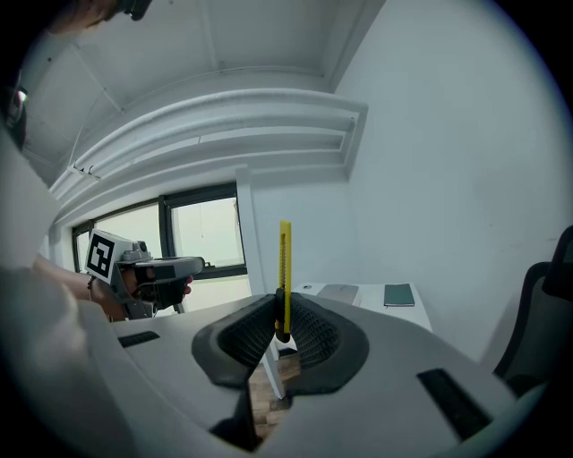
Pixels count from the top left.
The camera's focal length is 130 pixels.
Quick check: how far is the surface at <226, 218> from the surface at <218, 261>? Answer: It's about 0.448 m.
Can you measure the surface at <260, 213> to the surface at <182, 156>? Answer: Somewhere around 0.927 m.
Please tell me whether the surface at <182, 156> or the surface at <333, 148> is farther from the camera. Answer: The farther one is the surface at <333, 148>.
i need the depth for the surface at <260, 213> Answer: Estimated at 1.086 m.
